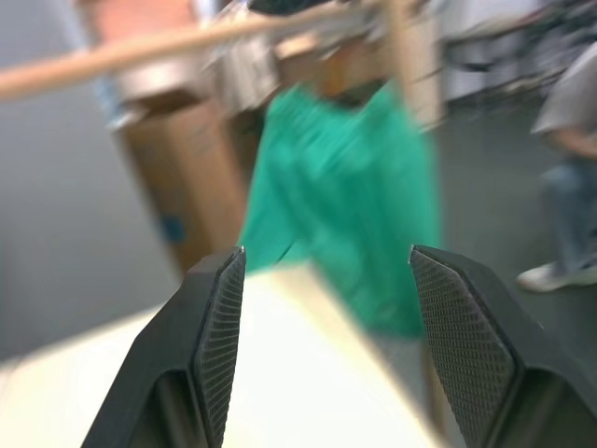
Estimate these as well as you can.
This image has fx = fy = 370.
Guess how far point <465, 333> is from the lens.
Its depth is about 7.4 cm.
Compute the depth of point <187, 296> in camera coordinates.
Estimated at 7.4 cm.
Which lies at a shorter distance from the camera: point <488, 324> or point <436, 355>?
Point <488, 324>, by the look of it.
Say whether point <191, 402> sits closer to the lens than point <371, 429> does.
Yes
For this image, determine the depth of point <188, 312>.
Estimated at 7.0 cm.
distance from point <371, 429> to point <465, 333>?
22.5 cm or so.
